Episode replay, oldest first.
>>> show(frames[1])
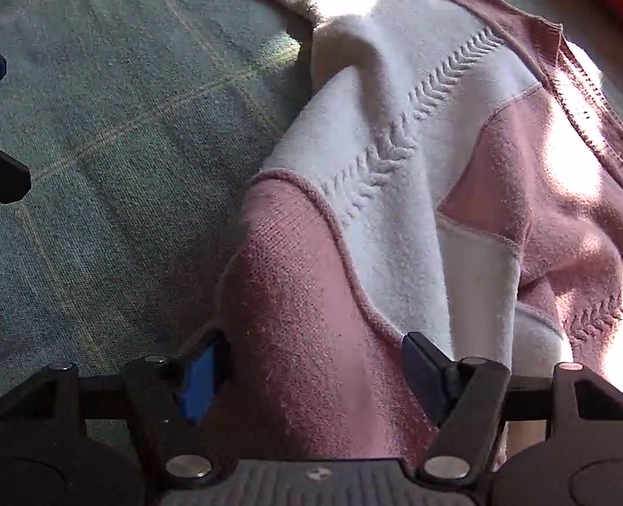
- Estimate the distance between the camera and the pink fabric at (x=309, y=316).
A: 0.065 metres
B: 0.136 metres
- B
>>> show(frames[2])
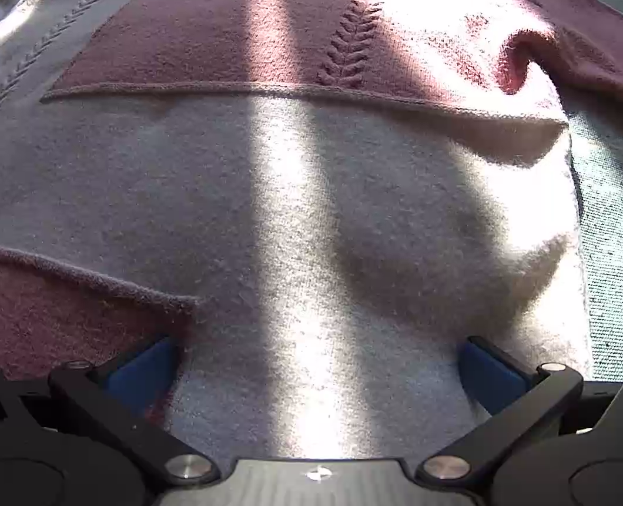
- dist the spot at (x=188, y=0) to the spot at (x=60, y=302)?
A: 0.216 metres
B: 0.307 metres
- A
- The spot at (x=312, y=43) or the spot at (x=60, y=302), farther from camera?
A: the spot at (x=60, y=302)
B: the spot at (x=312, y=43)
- B
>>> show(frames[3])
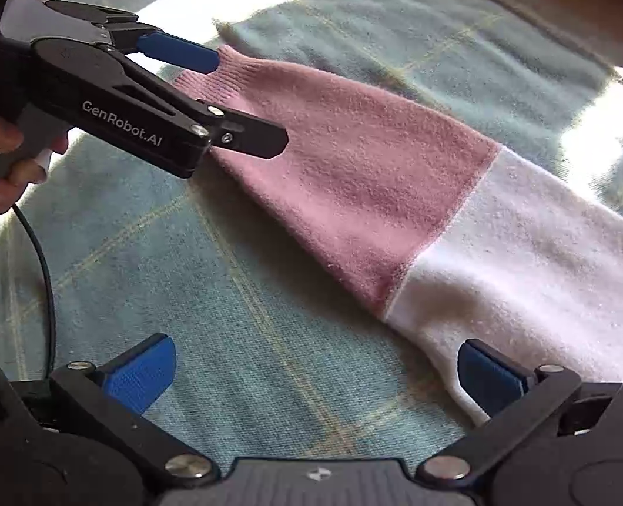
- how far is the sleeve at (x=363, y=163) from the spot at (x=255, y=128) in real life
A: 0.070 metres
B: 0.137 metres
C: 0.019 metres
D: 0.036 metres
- A
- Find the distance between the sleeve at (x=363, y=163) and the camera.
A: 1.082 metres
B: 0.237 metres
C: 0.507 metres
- B
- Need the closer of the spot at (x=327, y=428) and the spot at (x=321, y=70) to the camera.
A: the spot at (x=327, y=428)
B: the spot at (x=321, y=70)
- A
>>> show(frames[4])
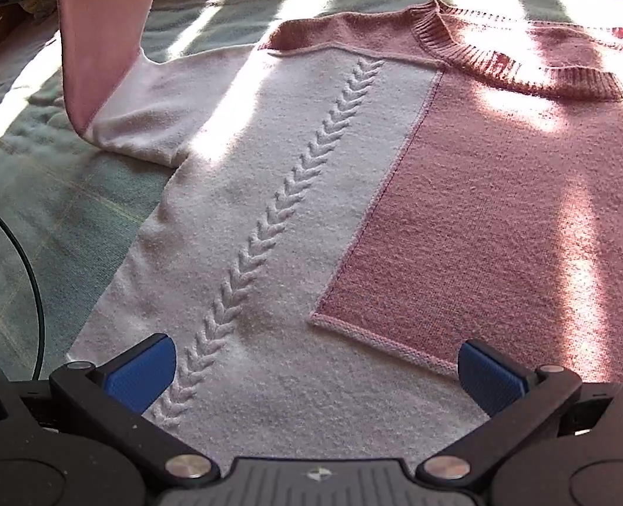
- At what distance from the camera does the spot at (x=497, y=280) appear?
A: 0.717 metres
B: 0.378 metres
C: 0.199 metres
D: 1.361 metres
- C
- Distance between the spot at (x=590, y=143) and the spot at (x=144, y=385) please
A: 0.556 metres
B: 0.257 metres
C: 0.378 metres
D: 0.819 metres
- B
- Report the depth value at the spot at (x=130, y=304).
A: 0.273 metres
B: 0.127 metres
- A
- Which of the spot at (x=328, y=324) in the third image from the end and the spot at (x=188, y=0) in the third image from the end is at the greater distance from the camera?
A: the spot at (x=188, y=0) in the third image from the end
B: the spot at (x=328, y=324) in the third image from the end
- A
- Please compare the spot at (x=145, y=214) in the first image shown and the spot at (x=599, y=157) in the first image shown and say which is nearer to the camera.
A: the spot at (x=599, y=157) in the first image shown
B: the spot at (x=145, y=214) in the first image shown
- B
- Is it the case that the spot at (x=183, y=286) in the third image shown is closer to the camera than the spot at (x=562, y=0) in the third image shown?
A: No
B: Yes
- B
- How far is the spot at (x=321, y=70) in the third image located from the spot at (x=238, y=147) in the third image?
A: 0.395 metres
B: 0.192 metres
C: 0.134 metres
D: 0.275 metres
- C
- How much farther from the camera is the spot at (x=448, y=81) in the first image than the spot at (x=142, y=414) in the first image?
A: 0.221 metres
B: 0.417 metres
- A
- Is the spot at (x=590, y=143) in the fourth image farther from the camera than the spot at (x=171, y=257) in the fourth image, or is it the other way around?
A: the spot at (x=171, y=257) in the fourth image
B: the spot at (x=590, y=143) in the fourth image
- A
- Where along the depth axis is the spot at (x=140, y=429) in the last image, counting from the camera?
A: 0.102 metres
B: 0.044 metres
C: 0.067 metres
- C
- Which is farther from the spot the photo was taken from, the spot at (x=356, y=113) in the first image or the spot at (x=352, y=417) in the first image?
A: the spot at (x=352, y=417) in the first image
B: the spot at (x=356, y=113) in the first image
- B
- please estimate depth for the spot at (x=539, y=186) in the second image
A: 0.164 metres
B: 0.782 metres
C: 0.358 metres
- A
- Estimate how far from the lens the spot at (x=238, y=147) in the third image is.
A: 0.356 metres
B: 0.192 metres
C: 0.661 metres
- B
